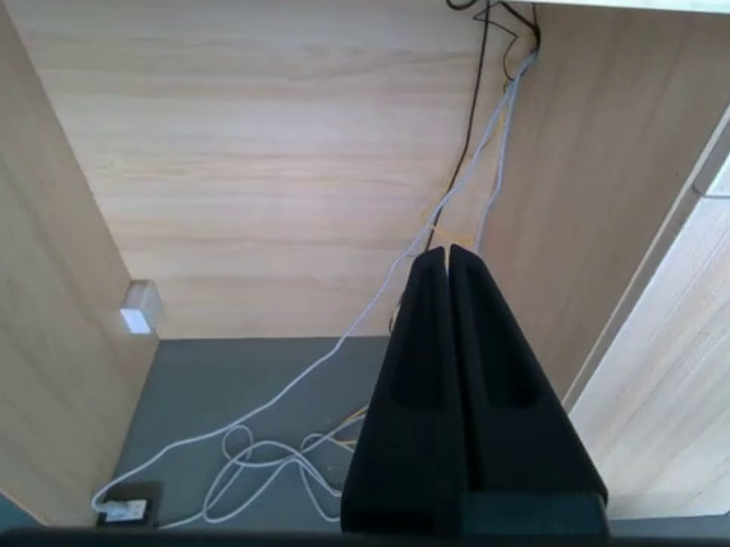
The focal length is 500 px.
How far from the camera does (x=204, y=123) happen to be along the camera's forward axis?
0.859 meters

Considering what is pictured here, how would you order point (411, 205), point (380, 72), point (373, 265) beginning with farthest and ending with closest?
point (373, 265), point (411, 205), point (380, 72)

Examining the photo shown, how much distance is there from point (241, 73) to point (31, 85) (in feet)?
0.995

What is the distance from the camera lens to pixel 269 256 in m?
1.061

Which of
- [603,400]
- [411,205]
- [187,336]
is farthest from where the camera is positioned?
[187,336]

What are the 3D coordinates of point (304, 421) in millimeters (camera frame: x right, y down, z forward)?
(-125, 322, 1104)

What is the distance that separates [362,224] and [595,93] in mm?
545

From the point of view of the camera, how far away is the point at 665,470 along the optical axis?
2.440 feet

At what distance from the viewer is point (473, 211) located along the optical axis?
3.197 ft

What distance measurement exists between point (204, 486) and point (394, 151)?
2.452 feet

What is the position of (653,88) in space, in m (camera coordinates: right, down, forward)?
(0.254, -0.163, 0.425)

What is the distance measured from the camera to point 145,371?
1163 mm

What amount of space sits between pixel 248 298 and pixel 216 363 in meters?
0.178

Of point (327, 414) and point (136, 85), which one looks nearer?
point (136, 85)

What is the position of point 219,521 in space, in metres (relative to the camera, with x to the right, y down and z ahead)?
(-0.273, 0.475, 0.986)

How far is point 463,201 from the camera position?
3.135 feet

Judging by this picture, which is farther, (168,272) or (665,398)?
(168,272)

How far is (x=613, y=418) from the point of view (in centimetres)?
61.2

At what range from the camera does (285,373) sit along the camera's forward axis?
1177 millimetres

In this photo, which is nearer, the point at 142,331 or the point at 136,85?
the point at 136,85

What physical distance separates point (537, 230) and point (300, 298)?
2.017 feet

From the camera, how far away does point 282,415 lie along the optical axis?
111.3 centimetres

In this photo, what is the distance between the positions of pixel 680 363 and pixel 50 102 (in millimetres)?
963
